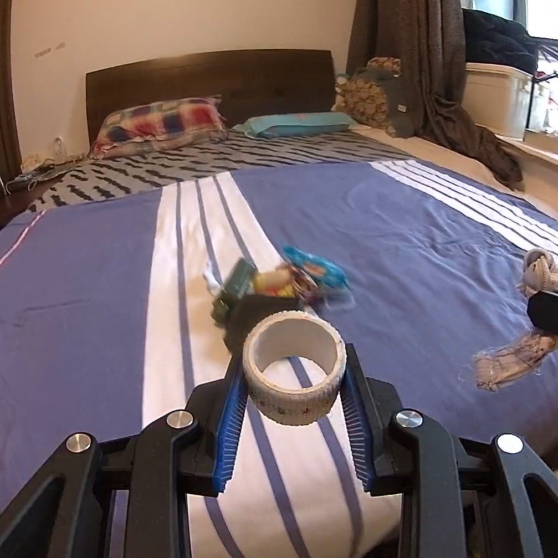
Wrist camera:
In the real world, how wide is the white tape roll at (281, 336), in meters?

0.031 meters

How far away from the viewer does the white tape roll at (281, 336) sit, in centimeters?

12.1 centimeters

